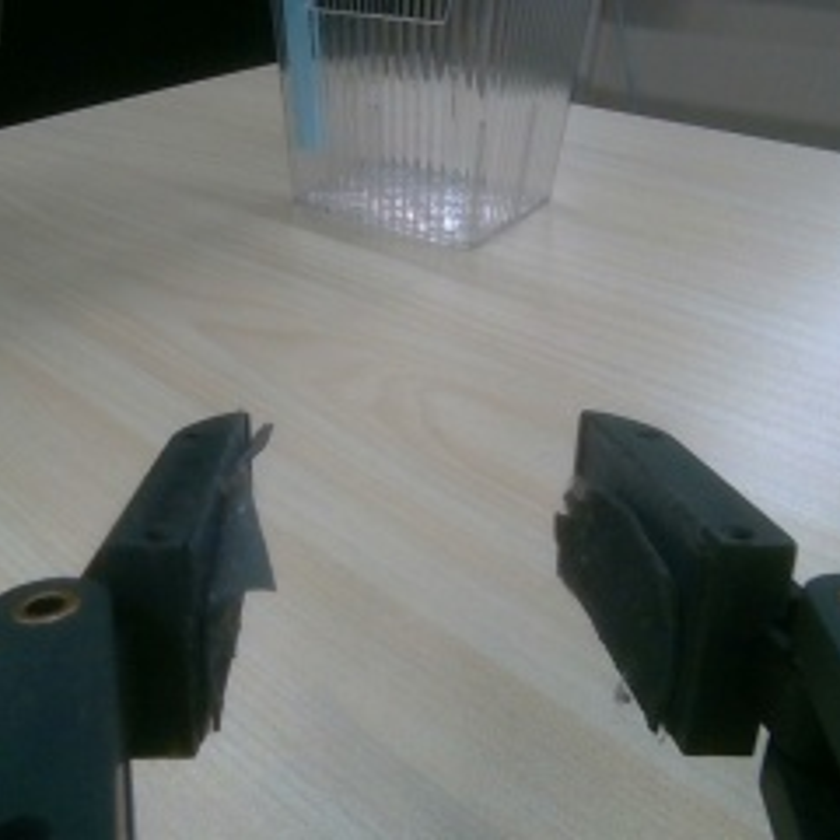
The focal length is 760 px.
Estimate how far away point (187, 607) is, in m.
0.07
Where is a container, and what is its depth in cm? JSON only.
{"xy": [425, 82], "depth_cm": 28.3}
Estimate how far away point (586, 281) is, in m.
0.29
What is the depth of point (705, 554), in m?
0.07
